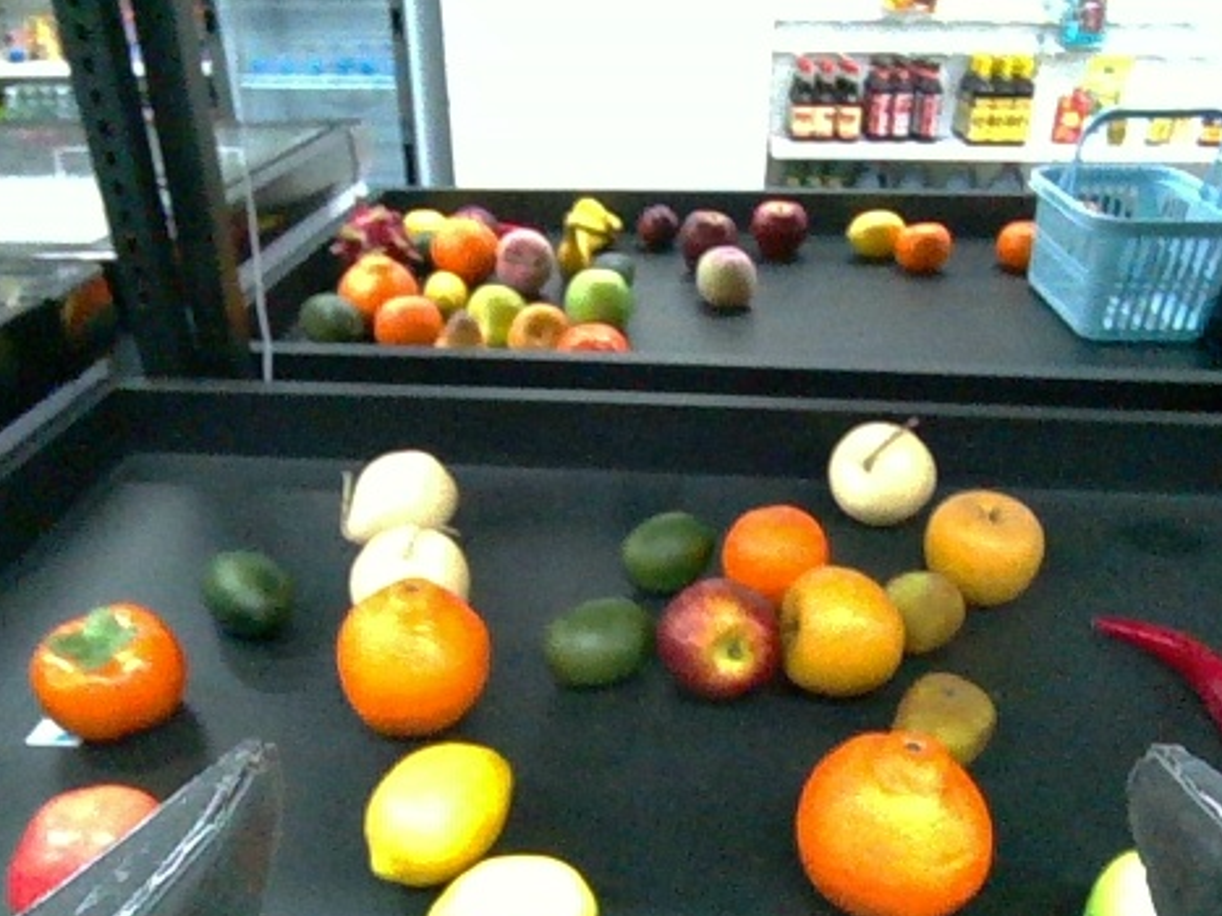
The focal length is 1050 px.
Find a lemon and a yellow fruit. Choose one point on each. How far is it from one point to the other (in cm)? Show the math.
Lemon: pixel (435, 817), depth: about 58.7 cm
Yellow fruit: pixel (870, 234), depth: about 167.2 cm
Difference in the image plane: about 83.4 cm
Depth difference = 167.2 - 58.7 = 108.5 cm
Straight-line distance = sqrt(difference in the image plane^2 + depth difference^2) = sqrt(83.4^2 + 108.5^2) = 136.8 cm
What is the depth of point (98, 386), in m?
1.059
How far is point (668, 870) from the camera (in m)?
0.620
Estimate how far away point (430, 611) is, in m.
0.696
